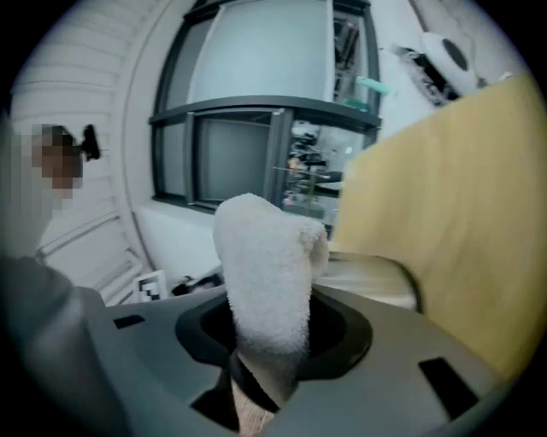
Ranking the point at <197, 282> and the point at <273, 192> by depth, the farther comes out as the point at <273, 192>.
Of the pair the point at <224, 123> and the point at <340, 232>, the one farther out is the point at <224, 123>.
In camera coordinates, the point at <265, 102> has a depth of 700 mm.
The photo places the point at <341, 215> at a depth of 418 mm.
